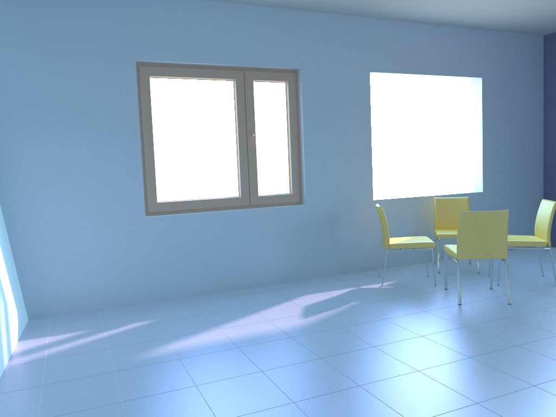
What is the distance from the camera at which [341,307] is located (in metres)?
3.63

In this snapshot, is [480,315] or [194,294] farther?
[194,294]

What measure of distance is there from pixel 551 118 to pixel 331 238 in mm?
3166

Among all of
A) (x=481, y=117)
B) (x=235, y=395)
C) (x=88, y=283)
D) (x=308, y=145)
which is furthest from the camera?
(x=481, y=117)

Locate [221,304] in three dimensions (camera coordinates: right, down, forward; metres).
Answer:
(-0.45, 0.77, 3.86)

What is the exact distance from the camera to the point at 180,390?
7.71ft

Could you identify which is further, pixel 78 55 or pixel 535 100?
pixel 535 100

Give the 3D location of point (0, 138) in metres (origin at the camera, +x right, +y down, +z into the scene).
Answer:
(-2.02, -0.51, 3.51)

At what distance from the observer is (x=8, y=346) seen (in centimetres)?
286

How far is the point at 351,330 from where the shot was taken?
3115 millimetres

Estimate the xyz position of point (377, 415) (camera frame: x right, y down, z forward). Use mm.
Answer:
(420, 876, 2043)

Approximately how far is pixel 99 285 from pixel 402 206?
302 centimetres

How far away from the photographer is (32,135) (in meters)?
3.59

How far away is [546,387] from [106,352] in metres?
2.37

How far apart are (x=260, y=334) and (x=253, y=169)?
5.63 ft

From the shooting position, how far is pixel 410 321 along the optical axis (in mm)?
3249

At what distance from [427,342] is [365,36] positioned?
3.09 m

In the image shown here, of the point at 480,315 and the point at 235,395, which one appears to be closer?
the point at 235,395

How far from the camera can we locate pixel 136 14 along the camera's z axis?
3838mm

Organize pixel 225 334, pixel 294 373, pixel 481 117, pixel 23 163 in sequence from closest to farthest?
pixel 294 373 → pixel 225 334 → pixel 23 163 → pixel 481 117

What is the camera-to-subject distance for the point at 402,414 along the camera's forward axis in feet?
6.68

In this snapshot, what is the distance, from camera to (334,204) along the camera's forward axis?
184 inches

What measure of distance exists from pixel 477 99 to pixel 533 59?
93 centimetres
